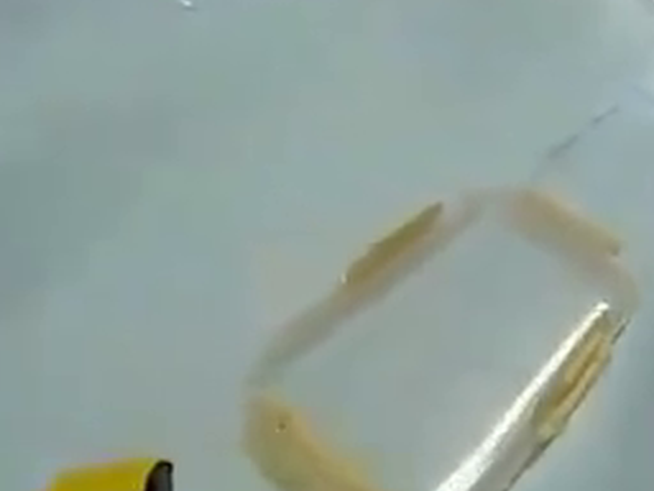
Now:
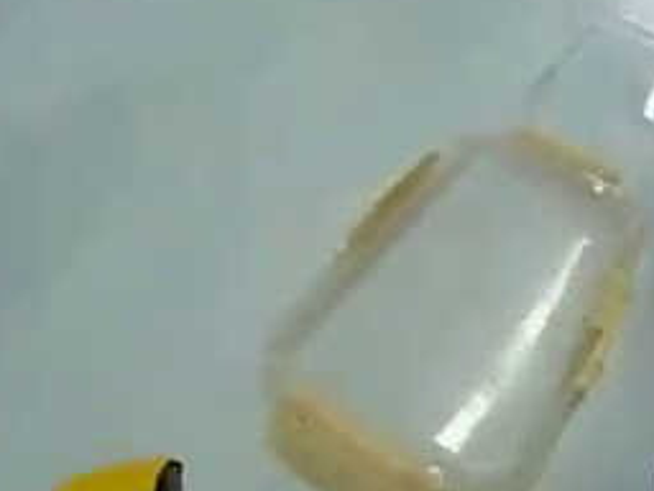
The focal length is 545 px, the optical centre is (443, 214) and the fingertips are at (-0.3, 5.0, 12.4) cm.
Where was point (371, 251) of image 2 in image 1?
[369, 289]
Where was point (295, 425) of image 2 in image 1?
[275, 432]
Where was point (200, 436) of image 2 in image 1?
[185, 436]
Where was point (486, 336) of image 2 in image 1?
[469, 380]
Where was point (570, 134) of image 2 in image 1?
[578, 202]
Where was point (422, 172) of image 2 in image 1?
[426, 222]
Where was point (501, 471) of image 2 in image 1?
out of view
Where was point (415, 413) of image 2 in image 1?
[389, 440]
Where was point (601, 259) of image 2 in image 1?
[589, 323]
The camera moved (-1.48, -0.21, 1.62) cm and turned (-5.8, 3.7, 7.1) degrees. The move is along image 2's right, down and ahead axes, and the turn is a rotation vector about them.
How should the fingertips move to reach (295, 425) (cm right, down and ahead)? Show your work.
In image 1: (275, 432)
Lens distortion: too large to triangulate
Depth ≈ 17.4 cm
Right of the camera ≈ -5.2 cm
Down from the camera ≈ 7.3 cm
From the fingertips = (right, down, depth) − fingertips = (-5.2, 7.3, 17.4) − (-0.3, 5.0, 12.4) = (-4.9, 2.3, 5.0) cm
Between the fingers? no
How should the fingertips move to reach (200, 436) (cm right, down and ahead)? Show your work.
In image 1: (185, 436)
Lens distortion: too large to triangulate
Depth ≈ 16.6 cm
Right of the camera ≈ -8.5 cm
Down from the camera ≈ 7.8 cm
From the fingertips = (right, down, depth) − fingertips = (-8.5, 7.8, 16.6) − (-0.3, 5.0, 12.4) = (-8.2, 2.8, 4.2) cm
Between the fingers? no
